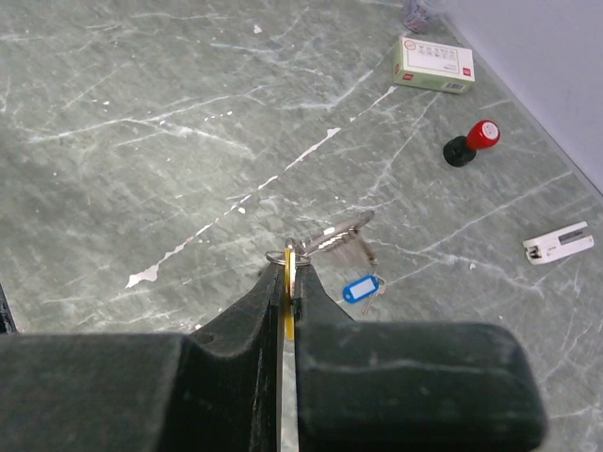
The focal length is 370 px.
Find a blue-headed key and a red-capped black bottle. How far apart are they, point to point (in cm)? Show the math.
Blue-headed key: pixel (360, 289), depth ≈ 45.2 cm
Red-capped black bottle: pixel (471, 143), depth ≈ 48.5 cm
Difference across the image ≈ 23.9 cm
Depth difference = 48.5 - 45.2 = 3.3 cm
Distance = sqrt(difference across the image^2 + depth difference^2) = sqrt(23.9^2 + 3.3^2) = 24.1 cm
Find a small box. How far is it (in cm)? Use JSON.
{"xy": [433, 64], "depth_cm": 51.8}
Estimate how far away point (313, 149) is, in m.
0.485
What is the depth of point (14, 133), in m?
0.407
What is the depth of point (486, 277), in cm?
50.1
